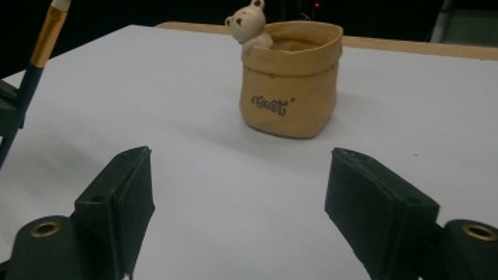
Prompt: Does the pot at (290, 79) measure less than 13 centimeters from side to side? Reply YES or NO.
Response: YES

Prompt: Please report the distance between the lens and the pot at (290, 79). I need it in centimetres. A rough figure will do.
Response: The pot at (290, 79) appears at a camera distance of 23 centimeters.

